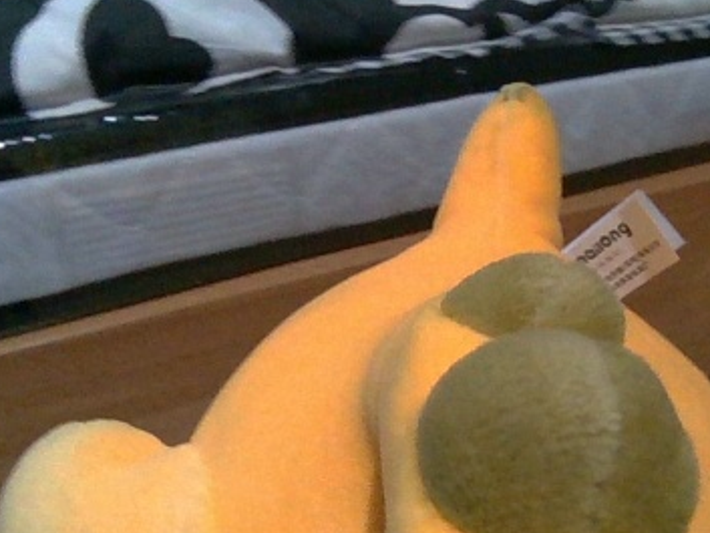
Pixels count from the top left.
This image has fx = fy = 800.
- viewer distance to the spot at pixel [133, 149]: 0.35 meters
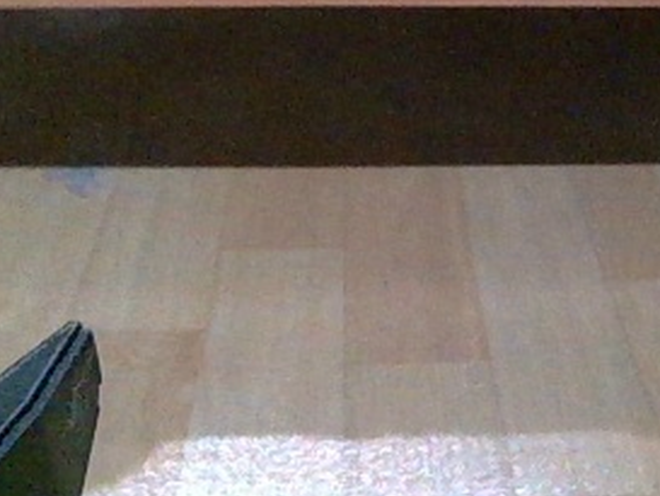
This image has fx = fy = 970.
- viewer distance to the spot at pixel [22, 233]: 1.05 meters
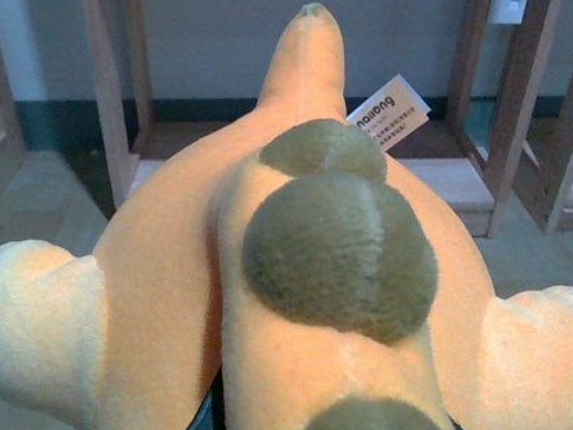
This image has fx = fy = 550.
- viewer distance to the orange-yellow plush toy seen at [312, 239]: 0.07 meters
